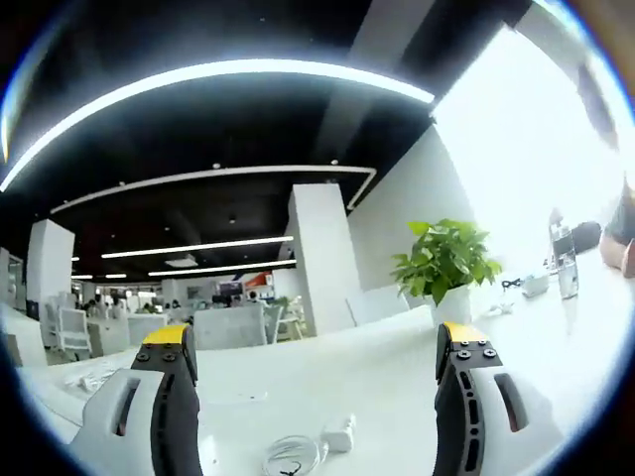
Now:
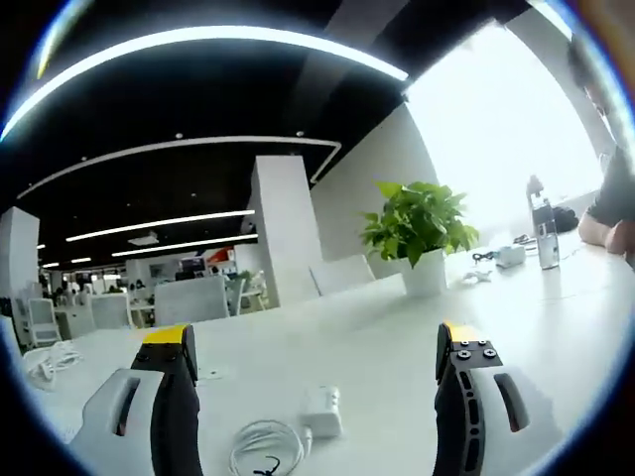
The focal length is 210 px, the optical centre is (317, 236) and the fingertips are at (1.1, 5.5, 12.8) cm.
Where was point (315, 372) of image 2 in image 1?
[339, 400]
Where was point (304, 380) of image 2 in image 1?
[329, 407]
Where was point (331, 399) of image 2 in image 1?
[347, 422]
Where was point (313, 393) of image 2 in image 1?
[333, 417]
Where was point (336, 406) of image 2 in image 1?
[350, 427]
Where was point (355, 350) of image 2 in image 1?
[377, 382]
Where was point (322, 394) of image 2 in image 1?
[341, 418]
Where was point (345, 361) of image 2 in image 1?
[367, 392]
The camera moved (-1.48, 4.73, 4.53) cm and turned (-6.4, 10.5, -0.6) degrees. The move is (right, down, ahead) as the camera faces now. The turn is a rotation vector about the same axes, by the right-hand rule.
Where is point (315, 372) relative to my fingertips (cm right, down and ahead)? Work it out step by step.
In image 1: (339, 400)
Lens distortion: too large to triangulate
Estimated depth ≈ 27.1 cm
Right of the camera ≈ -0.3 cm
Down from the camera ≈ 20.8 cm
From the fingertips = (right, down, depth) - fingertips = (-0.3, 20.8, 27.1) - (1.1, 5.5, 12.8) = (-1.4, 15.3, 14.3) cm
Between the fingers? no
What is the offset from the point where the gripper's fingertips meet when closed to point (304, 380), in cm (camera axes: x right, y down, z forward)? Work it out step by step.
In image 1: (329, 407)
Lens distortion: too large to triangulate
Estimated depth ≈ 24.9 cm
Right of the camera ≈ -1.9 cm
Down from the camera ≈ 20.8 cm
From the fingertips = (right, down, depth) - fingertips = (-1.9, 20.8, 24.9) - (1.1, 5.5, 12.8) = (-3.0, 15.3, 12.1) cm
Between the fingers? no
